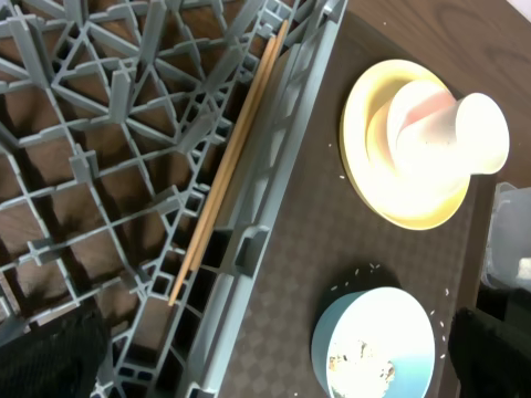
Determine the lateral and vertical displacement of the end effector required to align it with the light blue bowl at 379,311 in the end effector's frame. 4.0 inches right, 6.9 inches down
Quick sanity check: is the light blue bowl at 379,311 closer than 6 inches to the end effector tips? No
